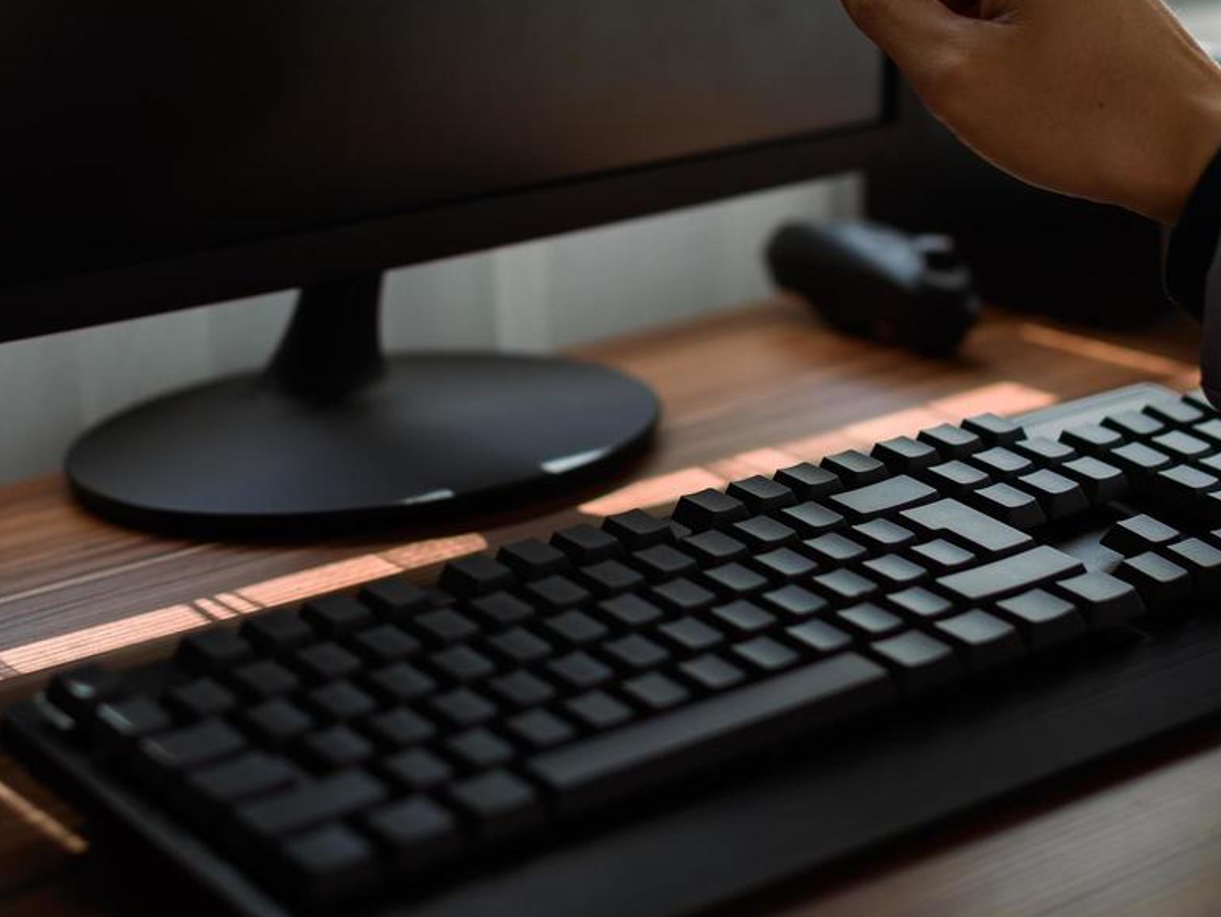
Seen from the camera, the spacebar key located at (709, 733) lies at a depth of thirty-six inches.
